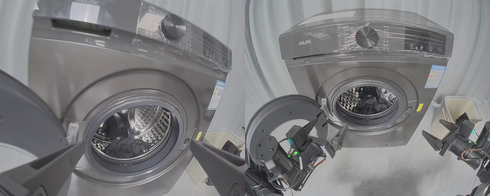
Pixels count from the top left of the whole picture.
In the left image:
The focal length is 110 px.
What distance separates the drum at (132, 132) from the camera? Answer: 0.663 m
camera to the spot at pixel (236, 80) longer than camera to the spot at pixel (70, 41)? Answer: Yep
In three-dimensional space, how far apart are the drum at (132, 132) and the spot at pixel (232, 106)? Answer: 1.420 m
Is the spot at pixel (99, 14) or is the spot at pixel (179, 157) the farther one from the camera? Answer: The spot at pixel (179, 157)
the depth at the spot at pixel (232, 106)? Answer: 1.039 m
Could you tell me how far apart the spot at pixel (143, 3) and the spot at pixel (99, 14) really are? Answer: 0.100 m
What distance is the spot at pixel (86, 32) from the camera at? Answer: 0.188 m
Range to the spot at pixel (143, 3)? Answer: 0.184 m
